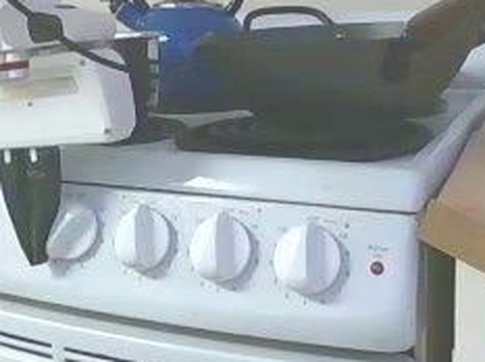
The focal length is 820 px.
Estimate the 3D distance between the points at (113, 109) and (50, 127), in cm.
5.9
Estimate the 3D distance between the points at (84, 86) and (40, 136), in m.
0.06
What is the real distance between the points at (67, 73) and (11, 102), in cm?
6.0
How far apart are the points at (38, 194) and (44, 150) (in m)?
0.04
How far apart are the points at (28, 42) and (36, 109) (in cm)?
5.6
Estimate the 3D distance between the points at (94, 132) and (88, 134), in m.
0.006
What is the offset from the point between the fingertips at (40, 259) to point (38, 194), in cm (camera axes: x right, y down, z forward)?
0.1, -5.6, -1.8
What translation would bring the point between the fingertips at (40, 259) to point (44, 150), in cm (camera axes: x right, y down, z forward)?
0.7, -9.2, -2.4
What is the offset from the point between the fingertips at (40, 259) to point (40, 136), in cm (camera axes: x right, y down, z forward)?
0.5, -10.5, -3.2
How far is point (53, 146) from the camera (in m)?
0.67
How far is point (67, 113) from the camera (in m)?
0.64
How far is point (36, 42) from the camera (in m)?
0.63
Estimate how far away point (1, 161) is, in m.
0.69
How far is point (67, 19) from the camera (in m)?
0.62
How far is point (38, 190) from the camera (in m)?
0.67
